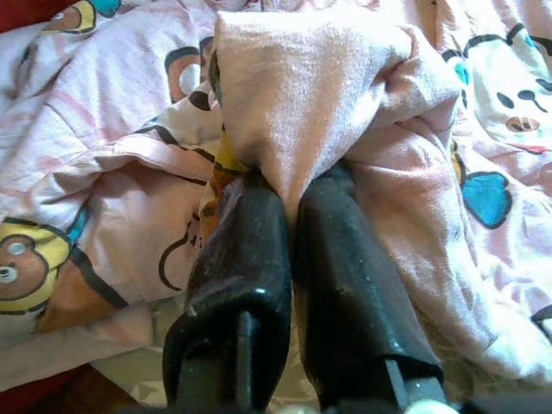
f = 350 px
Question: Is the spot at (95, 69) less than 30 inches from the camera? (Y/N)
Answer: Y

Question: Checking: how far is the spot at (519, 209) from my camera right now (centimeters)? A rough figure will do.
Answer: 26 centimeters

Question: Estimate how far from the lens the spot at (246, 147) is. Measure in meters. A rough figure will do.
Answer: 0.08 meters

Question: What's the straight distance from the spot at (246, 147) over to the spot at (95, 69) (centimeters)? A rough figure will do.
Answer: 33 centimeters

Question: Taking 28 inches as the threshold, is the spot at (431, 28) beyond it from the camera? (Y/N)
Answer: N

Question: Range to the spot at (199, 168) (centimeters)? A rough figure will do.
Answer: 29 centimeters

